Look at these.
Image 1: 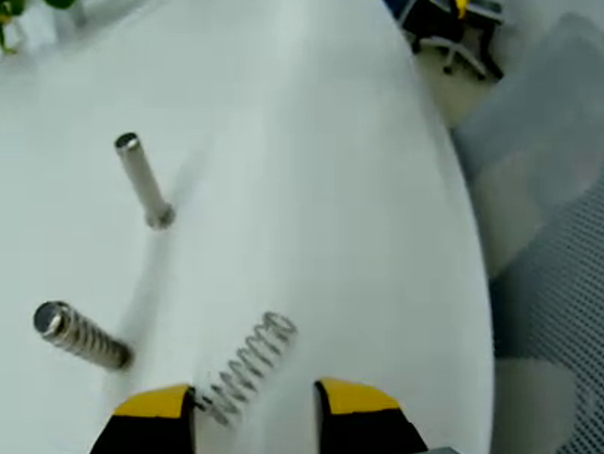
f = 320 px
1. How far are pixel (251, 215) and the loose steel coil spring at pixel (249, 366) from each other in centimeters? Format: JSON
{"answer_cm": 8.0}
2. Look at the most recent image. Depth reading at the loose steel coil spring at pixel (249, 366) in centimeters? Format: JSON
{"answer_cm": 12.6}
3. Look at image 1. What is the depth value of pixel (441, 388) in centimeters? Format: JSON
{"answer_cm": 12.6}
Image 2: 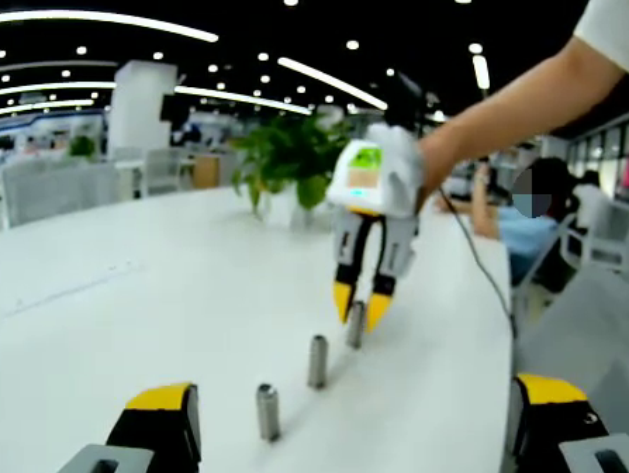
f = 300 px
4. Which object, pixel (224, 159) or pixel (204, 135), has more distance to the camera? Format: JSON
{"answer": "pixel (204, 135)"}
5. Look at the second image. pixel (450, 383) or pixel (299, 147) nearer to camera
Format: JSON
{"answer": "pixel (450, 383)"}
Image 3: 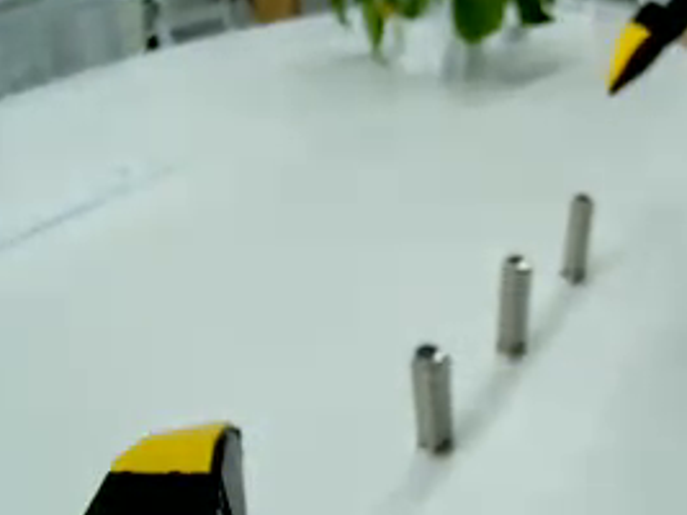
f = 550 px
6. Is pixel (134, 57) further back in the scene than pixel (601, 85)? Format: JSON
{"answer": true}
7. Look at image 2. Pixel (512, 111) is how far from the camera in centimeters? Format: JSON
{"answer_cm": 24.6}
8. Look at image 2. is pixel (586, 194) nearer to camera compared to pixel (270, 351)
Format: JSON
{"answer": false}
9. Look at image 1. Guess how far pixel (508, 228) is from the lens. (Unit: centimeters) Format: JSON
{"answer_cm": 18.7}
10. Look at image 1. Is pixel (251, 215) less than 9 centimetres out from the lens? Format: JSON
{"answer": false}
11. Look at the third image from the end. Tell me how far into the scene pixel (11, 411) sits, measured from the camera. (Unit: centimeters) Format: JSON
{"answer_cm": 9.0}
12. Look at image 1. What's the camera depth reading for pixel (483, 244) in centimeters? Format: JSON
{"answer_cm": 20.2}
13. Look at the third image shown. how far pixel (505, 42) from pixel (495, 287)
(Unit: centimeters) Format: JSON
{"answer_cm": 76.6}
